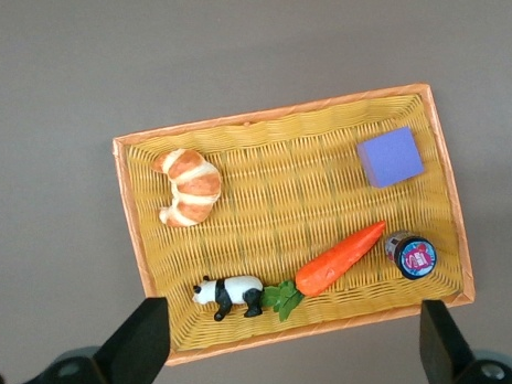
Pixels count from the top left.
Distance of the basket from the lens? about 58.5 cm
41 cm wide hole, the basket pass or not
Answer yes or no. yes
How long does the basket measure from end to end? about 39.9 cm
